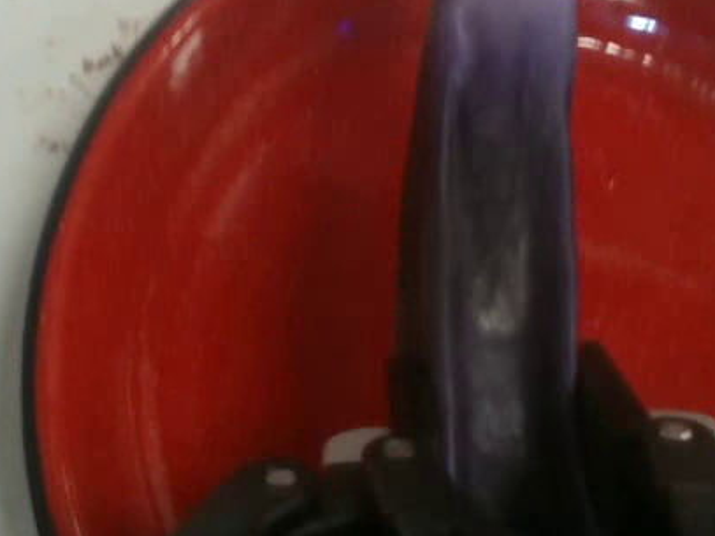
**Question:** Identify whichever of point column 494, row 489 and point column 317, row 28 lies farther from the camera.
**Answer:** It's point column 317, row 28.

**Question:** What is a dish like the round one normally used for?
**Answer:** Holding or serving food

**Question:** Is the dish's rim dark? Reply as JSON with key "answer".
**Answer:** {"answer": "yes"}

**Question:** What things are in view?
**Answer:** A long dark purple object like an eggplant, a round red dish with a dark rim, a pale surface, dark gripper parts

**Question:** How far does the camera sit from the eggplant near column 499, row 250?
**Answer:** Around 17.4 centimetres.

